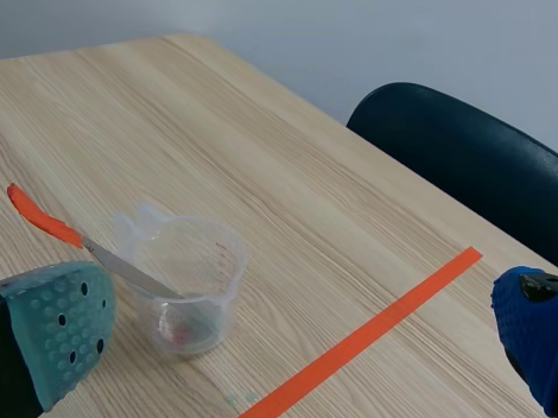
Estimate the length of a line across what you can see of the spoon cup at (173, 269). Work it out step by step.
Physical size ≈ 10.7 cm
Edges: (158, 345), (185, 216)
Size in the image = √((185 - 158)² + (345 - 216)²) = 132 px
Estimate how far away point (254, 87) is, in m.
0.73
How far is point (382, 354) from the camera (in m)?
0.43
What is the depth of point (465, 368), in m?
0.43
